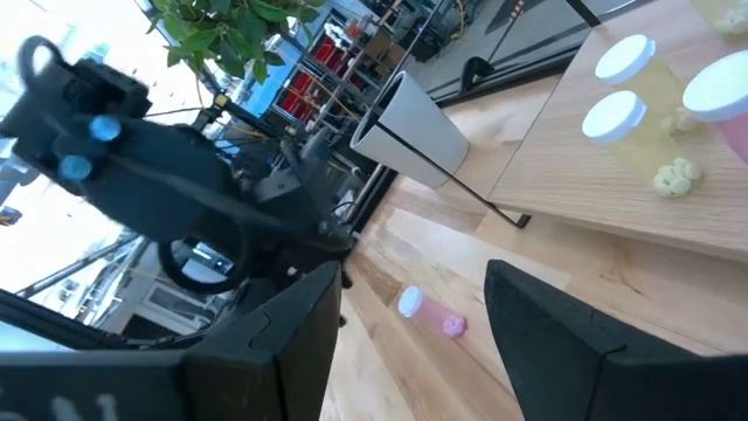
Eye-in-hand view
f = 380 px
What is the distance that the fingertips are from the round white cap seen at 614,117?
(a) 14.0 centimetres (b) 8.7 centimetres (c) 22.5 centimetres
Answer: a
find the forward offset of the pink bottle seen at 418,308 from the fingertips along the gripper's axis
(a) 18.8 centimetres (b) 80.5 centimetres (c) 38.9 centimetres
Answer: a
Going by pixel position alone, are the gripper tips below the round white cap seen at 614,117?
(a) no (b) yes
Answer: b
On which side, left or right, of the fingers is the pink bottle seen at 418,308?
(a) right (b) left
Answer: a
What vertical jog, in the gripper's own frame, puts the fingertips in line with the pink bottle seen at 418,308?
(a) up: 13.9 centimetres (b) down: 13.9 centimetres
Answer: b
